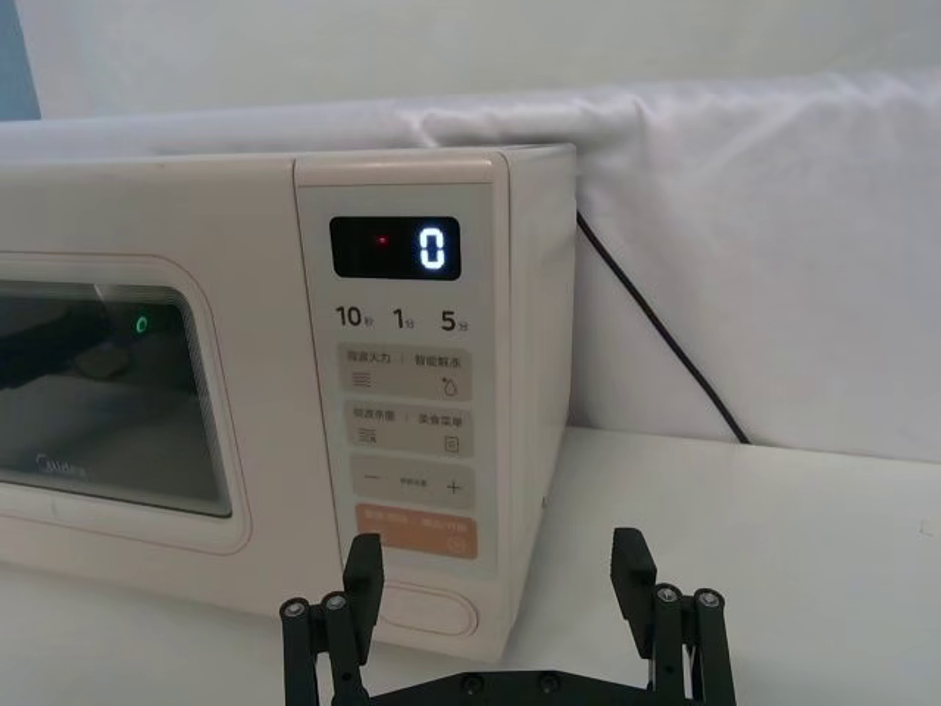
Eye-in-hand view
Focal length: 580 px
- lens-to-orange key at (424, 534) distance: 26.7 centimeters
